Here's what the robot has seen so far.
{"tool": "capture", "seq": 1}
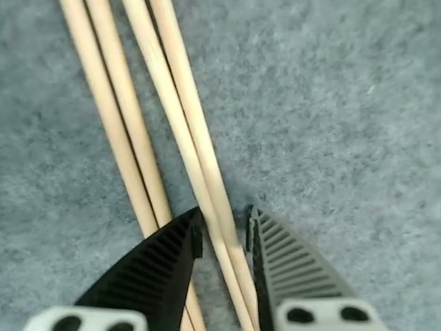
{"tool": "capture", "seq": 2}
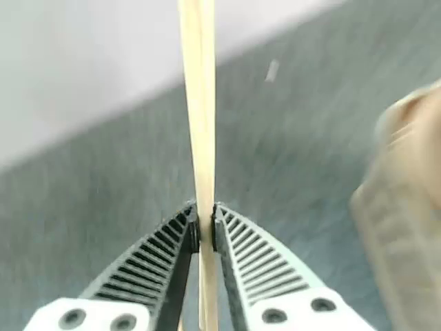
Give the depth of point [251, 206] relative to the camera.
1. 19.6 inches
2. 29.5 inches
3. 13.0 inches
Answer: 3
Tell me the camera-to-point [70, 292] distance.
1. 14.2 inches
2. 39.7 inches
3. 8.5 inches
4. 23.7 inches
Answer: 1
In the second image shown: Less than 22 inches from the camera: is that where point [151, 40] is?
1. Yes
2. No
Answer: 1
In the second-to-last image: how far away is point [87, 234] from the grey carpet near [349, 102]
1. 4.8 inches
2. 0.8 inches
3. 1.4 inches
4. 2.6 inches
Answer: 1
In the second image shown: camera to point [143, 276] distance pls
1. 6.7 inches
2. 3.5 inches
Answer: 2
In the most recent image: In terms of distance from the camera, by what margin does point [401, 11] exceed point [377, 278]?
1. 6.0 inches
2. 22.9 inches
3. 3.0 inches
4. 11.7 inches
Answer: 3
